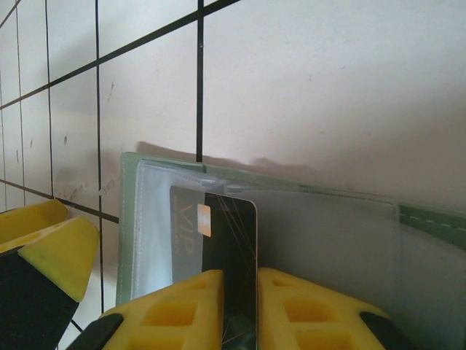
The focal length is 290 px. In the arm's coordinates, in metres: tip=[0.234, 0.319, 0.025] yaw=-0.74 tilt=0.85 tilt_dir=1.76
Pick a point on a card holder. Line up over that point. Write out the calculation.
Card holder: at (328, 241)
Going straight down, the gripper lands at: (248, 280)
Offset right in the image ≈ 0.025 m
Offset up in the image ≈ 0.015 m
Image right, in the arm's axes = (cos(yaw), sin(yaw)) = (cos(-0.74), sin(-0.74)) = (0.738, -0.674)
Image up, in the arm's axes = (-sin(yaw), cos(yaw)) = (0.674, 0.738)
Move = offset right · image right + offset up · image up = 0.025 · (0.738, -0.674) + 0.015 · (0.674, 0.738) = (0.029, -0.006) m
Target = tip + move = (0.234, 0.319) + (0.029, -0.006) = (0.263, 0.313) m
Length of the move = √(0.029² + (-0.006)²) = 0.030 m
Already lined up (within 0.02 m)? 0.030 ≥ 0.02, so no
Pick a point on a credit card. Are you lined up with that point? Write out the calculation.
Credit card: at (219, 233)
Going straight down, the gripper lands at: (248, 280)
Offset right in the image ≈ -0.014 m
Offset up in the image ≈ 0.014 m
Image right, in the arm's axes = (cos(yaw), sin(yaw)) = (cos(-0.74), sin(-0.74)) = (0.738, -0.674)
Image up, in the arm's axes = (-sin(yaw), cos(yaw)) = (0.674, 0.738)
Move = offset right · image right + offset up · image up = -0.014 · (0.738, -0.674) + 0.014 · (0.674, 0.738) = (-0.001, 0.020) m
Target = tip + move = (0.234, 0.319) + (-0.001, 0.020) = (0.233, 0.339) m
Length of the move = √((-0.001)² + 0.020²) = 0.02002 m
Lined up (within 0.02 m)? 0.02002 ≥ 0.02, so no
